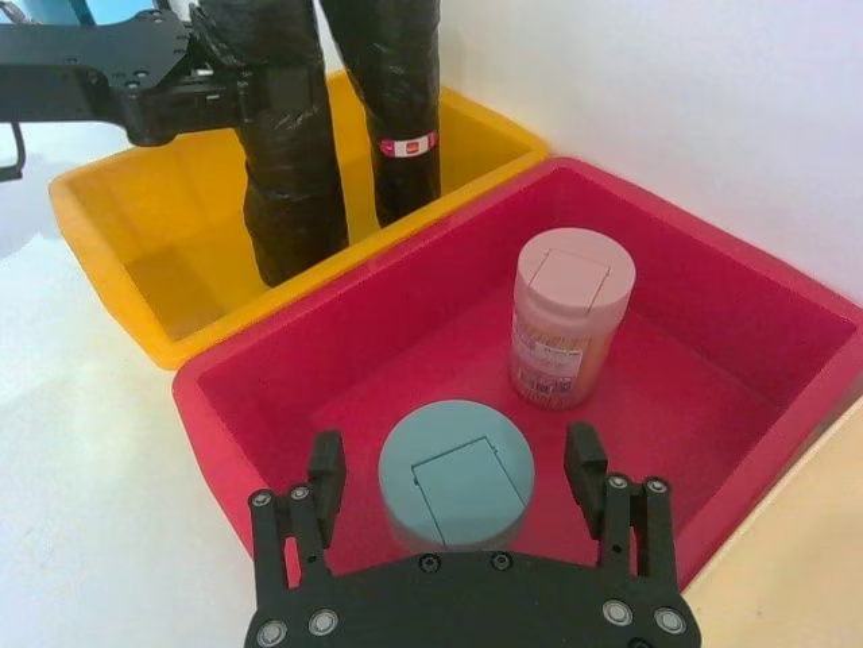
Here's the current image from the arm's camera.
The maximum extent of the pink-lidded jar at (569, 317) is roughly 8.9 centimetres.
In reality, the pink-lidded jar at (569, 317) is 4.5 centimetres wide.
The z-distance from the camera to the grey-blue-lidded jar at (456, 479) is 16.2 centimetres.
